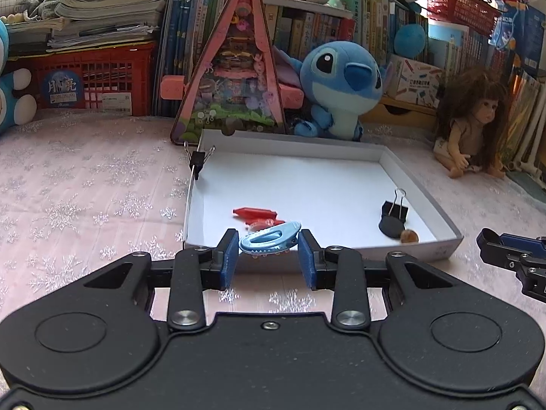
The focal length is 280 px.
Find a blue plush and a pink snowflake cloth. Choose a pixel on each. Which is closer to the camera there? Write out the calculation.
Blue plush: pixel (342, 80), depth ≈ 41.4 cm
Pink snowflake cloth: pixel (64, 194), depth ≈ 26.8 cm
Depths: 26.8 < 41.4
Answer: pink snowflake cloth
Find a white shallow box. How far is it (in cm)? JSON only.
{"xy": [401, 174], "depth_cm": 40.5}
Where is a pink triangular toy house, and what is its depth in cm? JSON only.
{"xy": [234, 72], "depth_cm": 40.4}
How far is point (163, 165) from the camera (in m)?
0.36
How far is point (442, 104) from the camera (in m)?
0.53
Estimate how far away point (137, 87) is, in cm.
45.1
